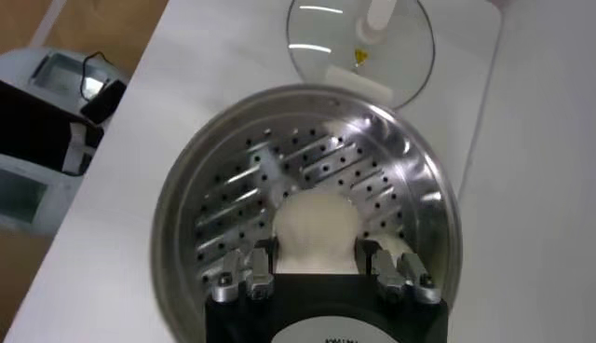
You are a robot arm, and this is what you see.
[request] distance camera the held bun @ (315, 232)
[reply] 8.9in
[request] Is the spot at pixel (109, 99) more remote from the camera than the steamer @ (233, 196)? Yes or no?
[reply] yes
[request] Which is farther out, the spot at pixel (535, 182) or the spot at pixel (285, 317)?
[reply] the spot at pixel (535, 182)
[request] Tell me: the spot at pixel (455, 281) or the spot at pixel (365, 214), which is nearer the camera?
[reply] the spot at pixel (455, 281)
